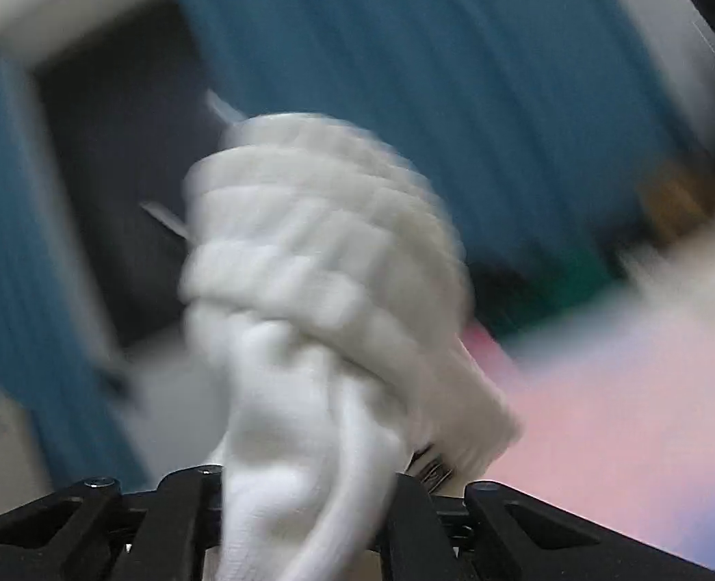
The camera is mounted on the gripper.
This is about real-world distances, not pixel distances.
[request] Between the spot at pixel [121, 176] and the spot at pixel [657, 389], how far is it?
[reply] 7.1 feet or so.
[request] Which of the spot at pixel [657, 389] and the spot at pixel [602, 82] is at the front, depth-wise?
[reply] The nearer one is the spot at pixel [657, 389].
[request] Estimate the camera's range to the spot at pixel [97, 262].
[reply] Its depth is about 6.7 feet.
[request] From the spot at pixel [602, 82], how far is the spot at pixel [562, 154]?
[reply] Approximately 1.3 feet.
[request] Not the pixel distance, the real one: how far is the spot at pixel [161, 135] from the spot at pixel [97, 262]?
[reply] About 2.1 feet.
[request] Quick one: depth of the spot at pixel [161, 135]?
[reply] About 6.6 feet.
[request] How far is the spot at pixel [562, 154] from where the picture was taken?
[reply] It's about 6.1 feet away.
